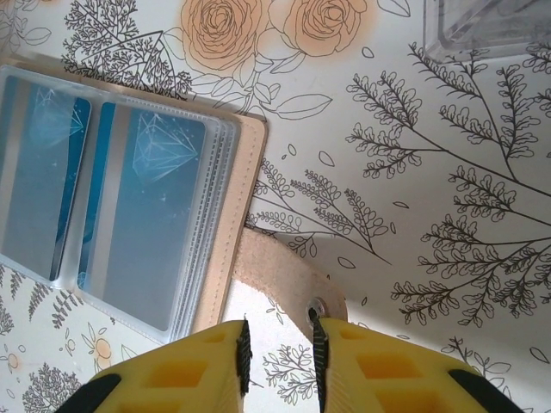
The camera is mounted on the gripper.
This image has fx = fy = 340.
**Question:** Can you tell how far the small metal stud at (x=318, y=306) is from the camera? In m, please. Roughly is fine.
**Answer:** approximately 0.12 m

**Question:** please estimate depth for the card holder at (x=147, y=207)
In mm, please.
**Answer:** approximately 138 mm

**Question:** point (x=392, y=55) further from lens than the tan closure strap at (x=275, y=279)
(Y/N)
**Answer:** N

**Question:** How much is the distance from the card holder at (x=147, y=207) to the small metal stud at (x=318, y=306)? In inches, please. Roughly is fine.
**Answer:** approximately 3 in

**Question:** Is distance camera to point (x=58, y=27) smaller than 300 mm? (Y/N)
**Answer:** Y

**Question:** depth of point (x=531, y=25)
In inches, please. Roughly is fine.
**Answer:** approximately 4 in

